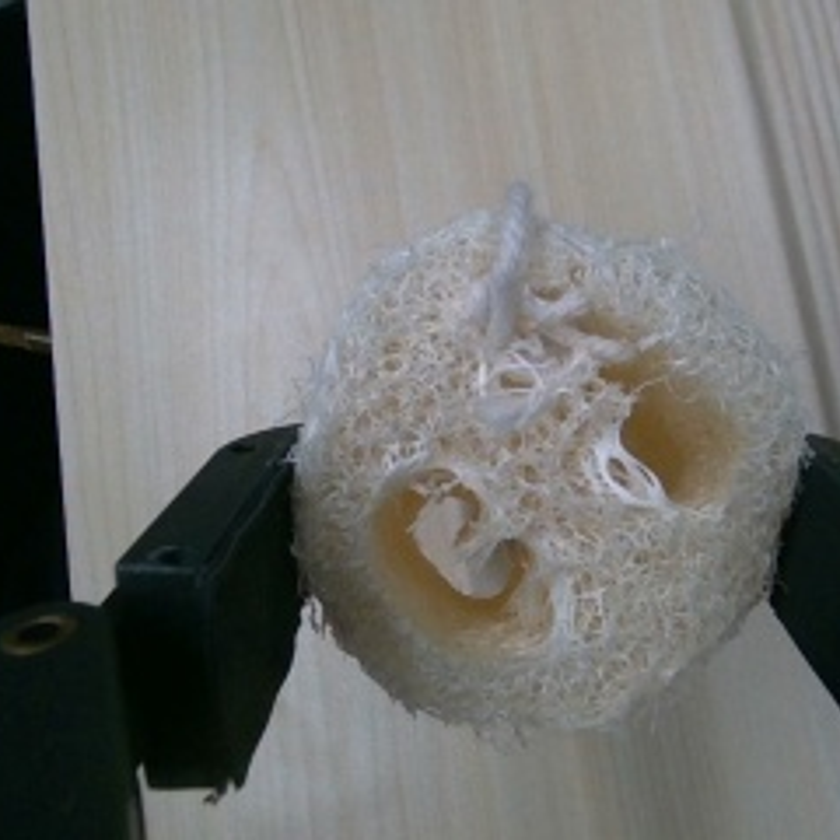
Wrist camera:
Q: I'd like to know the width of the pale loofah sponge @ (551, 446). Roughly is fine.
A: 5cm
